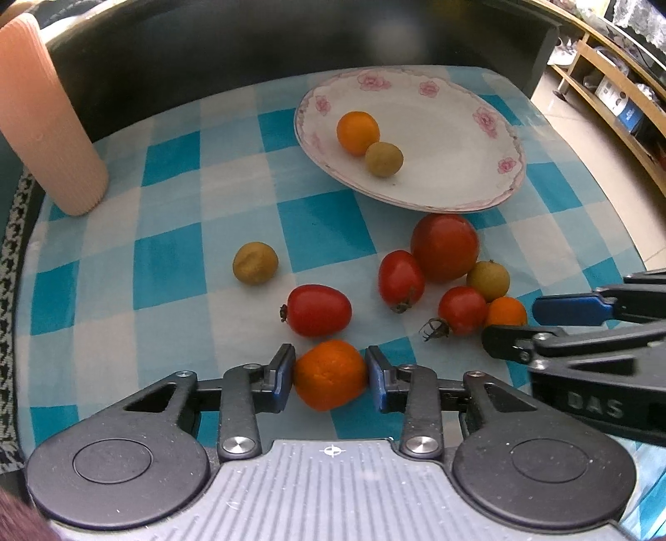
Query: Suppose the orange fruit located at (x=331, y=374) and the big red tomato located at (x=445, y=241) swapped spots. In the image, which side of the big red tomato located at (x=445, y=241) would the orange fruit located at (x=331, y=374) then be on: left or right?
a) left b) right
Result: b) right
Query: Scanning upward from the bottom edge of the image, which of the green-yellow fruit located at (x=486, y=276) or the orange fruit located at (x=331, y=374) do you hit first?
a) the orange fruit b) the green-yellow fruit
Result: a) the orange fruit
